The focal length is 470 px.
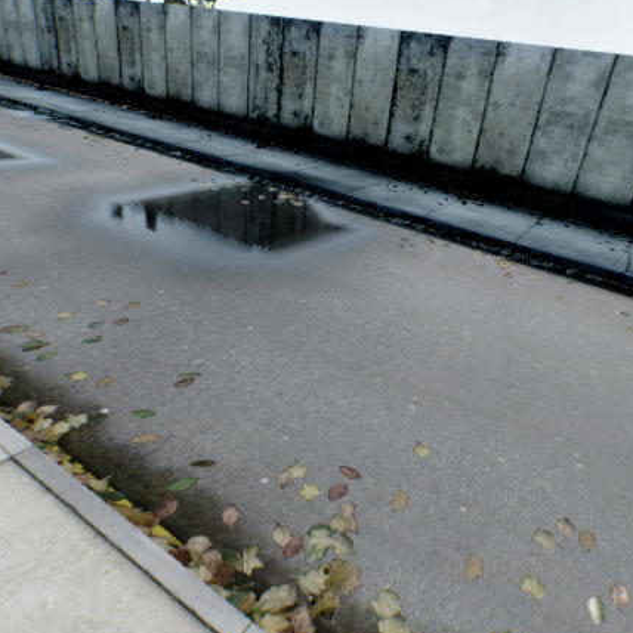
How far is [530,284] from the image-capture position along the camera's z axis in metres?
7.10

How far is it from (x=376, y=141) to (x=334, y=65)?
2293 mm

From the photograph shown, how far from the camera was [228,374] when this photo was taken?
4506 millimetres

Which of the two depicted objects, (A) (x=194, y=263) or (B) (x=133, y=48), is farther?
(B) (x=133, y=48)

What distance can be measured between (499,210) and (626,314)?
446 centimetres

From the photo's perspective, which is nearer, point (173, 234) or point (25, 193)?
point (173, 234)

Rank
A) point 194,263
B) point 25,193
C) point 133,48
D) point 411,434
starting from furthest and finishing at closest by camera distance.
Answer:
point 133,48 → point 25,193 → point 194,263 → point 411,434

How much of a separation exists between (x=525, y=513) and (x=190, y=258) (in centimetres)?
521

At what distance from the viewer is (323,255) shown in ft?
24.1

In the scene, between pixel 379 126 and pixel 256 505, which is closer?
pixel 256 505

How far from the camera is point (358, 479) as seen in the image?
3526mm

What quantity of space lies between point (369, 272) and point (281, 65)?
9299mm

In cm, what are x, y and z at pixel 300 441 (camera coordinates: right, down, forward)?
(-10, 97, 383)

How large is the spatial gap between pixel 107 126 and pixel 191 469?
13363mm

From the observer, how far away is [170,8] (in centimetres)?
1493

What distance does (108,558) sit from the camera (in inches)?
107

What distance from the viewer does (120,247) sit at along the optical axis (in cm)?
684

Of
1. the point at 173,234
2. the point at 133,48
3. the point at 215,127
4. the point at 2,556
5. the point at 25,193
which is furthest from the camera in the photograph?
the point at 133,48

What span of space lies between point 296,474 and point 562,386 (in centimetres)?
299

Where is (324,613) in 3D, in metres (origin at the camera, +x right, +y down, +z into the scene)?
(0.06, 1.62, 2.71)

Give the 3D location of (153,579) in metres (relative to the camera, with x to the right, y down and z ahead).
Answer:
(-0.82, 1.34, 2.63)

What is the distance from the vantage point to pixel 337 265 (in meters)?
7.03

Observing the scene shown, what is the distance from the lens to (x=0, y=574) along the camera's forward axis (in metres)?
2.62
